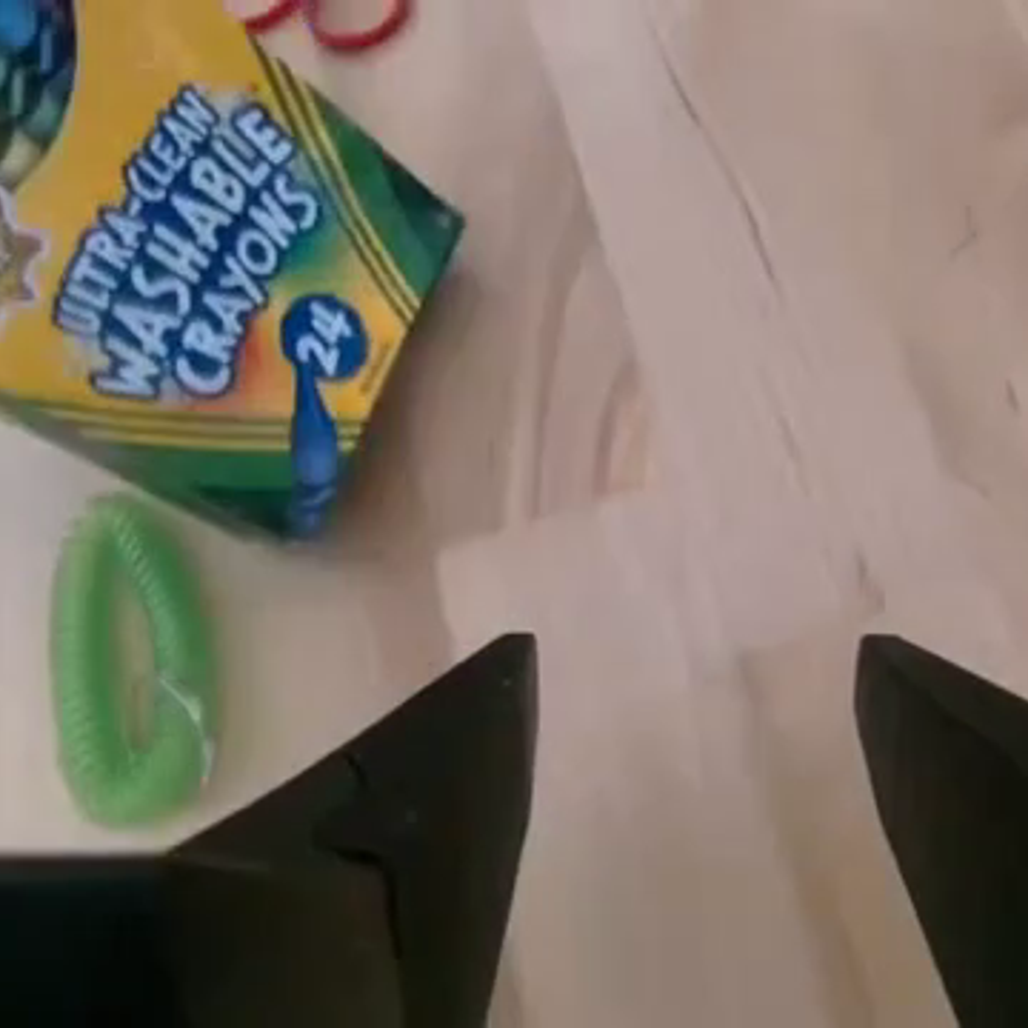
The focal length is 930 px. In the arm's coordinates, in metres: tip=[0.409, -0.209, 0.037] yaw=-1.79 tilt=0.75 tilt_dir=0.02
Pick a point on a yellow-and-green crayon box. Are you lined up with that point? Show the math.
Yellow-and-green crayon box: pixel (44, 189)
Going straight down, the gripper lands at: (742, 740)
Gap right in the picture: about -0.088 m
Gap up in the picture: about 0.069 m
Picture right, in the arm's axes = (cos(yaw), sin(yaw)) = (cos(-1.79), sin(-1.79)) = (-0.217, -0.976)
Picture up, in the arm's axes = (-sin(yaw), cos(yaw)) = (0.976, -0.217)
Move = gap right * picture right + gap up * picture up = -0.088 * (-0.217, -0.976) + 0.069 * (0.976, -0.217) = (0.086, 0.071) m
Target = tip + move = (0.409, -0.209) + (0.086, 0.071) = (0.495, -0.138) m
Length of the move = sqrt(0.086^2 + 0.071^2) = 0.112 m
Lined up (within 0.02 m)? 0.112 >= 0.02, so no
